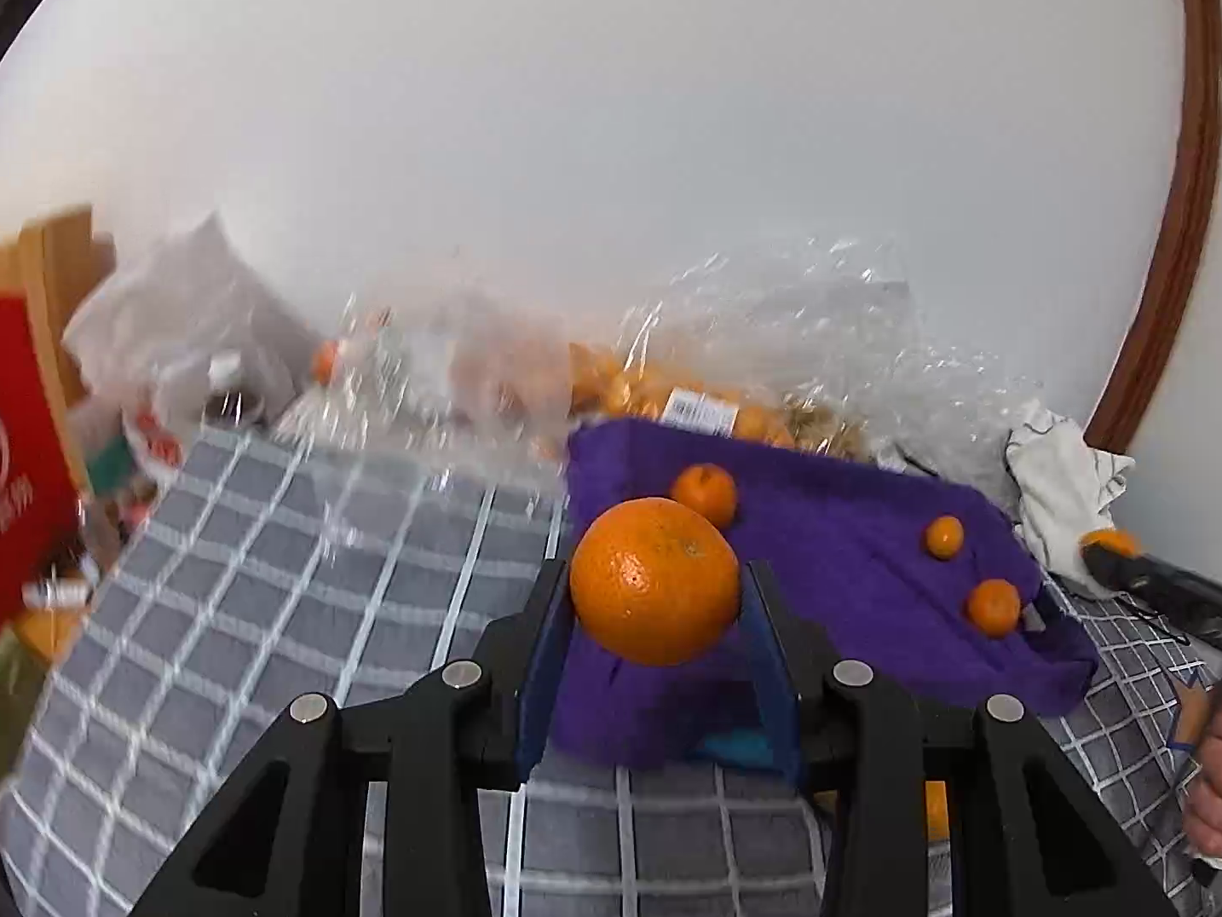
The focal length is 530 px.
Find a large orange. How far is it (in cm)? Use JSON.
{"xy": [652, 570], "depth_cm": 10.3}
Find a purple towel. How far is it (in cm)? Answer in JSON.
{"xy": [836, 527], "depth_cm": 36.9}
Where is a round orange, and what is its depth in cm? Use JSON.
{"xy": [993, 604], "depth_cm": 28.6}
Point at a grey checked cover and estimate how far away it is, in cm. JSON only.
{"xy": [230, 613], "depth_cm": 18.1}
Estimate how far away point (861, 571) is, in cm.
33.0
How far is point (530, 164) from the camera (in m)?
0.410
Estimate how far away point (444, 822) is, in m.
0.046
